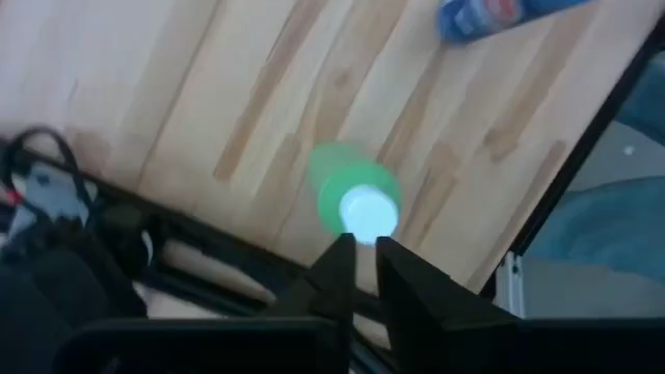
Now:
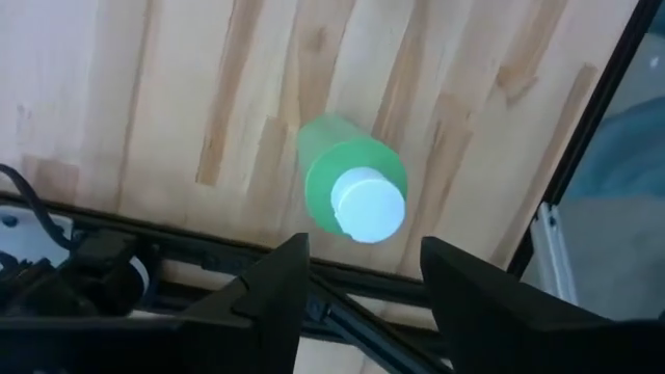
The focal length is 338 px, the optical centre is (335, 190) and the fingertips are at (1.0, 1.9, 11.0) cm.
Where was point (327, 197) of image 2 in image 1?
[336, 206]
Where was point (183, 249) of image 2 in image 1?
[188, 233]
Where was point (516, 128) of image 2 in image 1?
[496, 182]
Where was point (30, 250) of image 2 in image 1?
[57, 207]
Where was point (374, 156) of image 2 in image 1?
[380, 177]
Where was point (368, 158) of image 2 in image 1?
[375, 178]
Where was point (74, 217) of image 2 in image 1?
[99, 186]
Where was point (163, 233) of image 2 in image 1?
[173, 215]
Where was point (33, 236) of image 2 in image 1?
[62, 196]
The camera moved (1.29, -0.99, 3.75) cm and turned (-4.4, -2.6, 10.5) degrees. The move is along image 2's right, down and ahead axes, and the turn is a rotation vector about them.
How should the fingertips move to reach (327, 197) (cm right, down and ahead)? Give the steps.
Match in image 1: (336, 206)
Lens distortion: small
Without the rotation = (336, 206) rotated by (4.4, 2.6, -10.5) degrees = (352, 178)
Disparity in x = 352 - 327 = 25 px
Pixels from centre = 352 - 335 = 17 px
Depth = (focal length · move right - pixels from centre · move ahead) / disparity = (338 · 1.29 - 17 · 3.75) / 25 = (436.02 - 63.75) / 25 = 372.27 / 25 = 14.9 cm
Right of the camera = (x - centre x) · depth / focal length = (327 - 335) · 14.9 / 338 = -0.4 cm
Down from the camera = (y - centre y) · depth / focal length = (197 - 190) · 14.9 / 338 = 0.3 cm
From the fingertips = (right, down, depth) - fingertips = (-0.4, 0.3, 14.9) - (1.0, 1.9, 11.0) = (-1.4, -1.6, 3.9) cm
Between the fingers? no
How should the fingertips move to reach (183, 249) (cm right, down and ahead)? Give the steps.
Match in image 1: (188, 233)
Lens distortion: small
Without the rotation = (188, 233) rotated by (4.4, 2.6, -10.5) degrees = (215, 230)
Disparity in x = 215 - 183 = 32 px
Pixels from centre = 215 - 335 = -120 px
Depth = (focal length · move right - pixels from centre · move ahead) / disparity = (338 · 1.29 - (-120) · 3.75) / 32 = (436.02 - (-450)) / 32 = 886.02 / 32 = 27.7 cm
Right of the camera ≈ -12.6 cm
Down from the camera ≈ 4.9 cm
From the fingertips = (right, down, depth) - fingertips = (-12.6, 4.9, 27.7) - (1.0, 1.9, 11.0) = (-13.6, 3.0, 16.7) cm
Between the fingers? no
